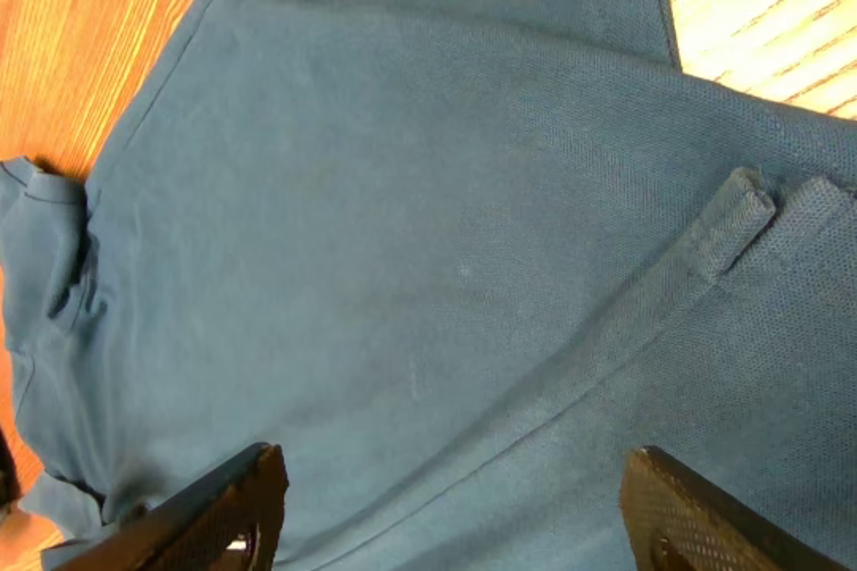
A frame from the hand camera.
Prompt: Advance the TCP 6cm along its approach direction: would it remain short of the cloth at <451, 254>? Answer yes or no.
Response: Yes.

